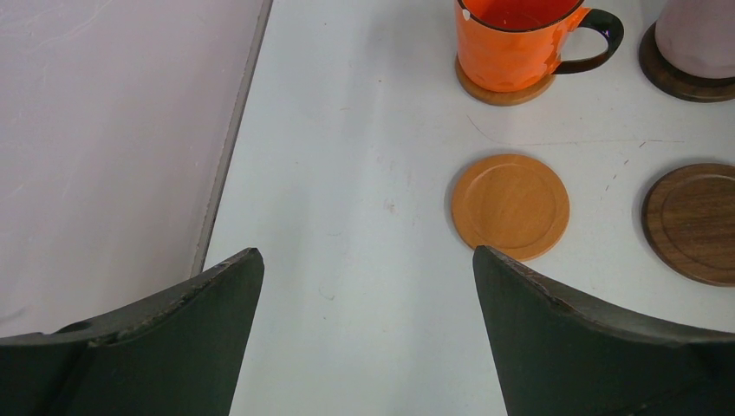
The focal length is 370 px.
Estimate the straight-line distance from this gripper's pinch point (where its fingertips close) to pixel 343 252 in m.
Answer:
0.18

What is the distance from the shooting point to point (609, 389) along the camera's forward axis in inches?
2.57

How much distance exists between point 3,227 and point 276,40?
292mm

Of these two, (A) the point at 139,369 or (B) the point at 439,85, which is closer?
(A) the point at 139,369

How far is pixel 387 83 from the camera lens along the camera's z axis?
0.36m

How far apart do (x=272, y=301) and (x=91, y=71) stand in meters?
0.23

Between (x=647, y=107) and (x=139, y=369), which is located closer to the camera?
(x=139, y=369)

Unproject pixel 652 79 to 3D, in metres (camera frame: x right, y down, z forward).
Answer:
(0.230, -0.106, 0.301)

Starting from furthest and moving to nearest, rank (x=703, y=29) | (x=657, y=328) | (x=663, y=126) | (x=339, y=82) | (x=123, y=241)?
(x=339, y=82) > (x=123, y=241) > (x=663, y=126) > (x=703, y=29) > (x=657, y=328)

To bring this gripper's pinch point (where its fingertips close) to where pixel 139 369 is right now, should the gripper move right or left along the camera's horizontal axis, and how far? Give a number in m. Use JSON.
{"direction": "left", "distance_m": 0.043}

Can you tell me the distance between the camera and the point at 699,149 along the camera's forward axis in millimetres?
282

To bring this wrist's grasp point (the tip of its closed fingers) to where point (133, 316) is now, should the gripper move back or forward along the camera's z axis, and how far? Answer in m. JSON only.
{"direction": "back", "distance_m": 0.070}

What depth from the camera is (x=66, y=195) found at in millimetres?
274

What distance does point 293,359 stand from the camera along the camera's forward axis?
30.8 cm

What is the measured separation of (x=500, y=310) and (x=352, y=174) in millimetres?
240

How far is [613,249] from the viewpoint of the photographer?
27.7 cm

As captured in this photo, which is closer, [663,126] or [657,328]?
[657,328]

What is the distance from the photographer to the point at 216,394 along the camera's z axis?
10.5 centimetres

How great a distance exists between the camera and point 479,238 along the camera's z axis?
29.6 cm

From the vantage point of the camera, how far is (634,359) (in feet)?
0.19

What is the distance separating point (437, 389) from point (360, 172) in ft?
0.62

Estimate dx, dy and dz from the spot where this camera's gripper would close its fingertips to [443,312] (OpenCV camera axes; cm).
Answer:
(5.9, 6.2, 14.2)

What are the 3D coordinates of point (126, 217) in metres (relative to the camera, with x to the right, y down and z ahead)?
(-0.209, 0.007, 0.318)

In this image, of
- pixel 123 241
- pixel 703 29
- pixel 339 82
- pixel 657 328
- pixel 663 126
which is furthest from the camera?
pixel 339 82

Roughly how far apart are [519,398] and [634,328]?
50 mm

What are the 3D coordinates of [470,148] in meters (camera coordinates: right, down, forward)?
(0.087, -0.052, 0.324)

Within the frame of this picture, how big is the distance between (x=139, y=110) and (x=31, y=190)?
0.340ft
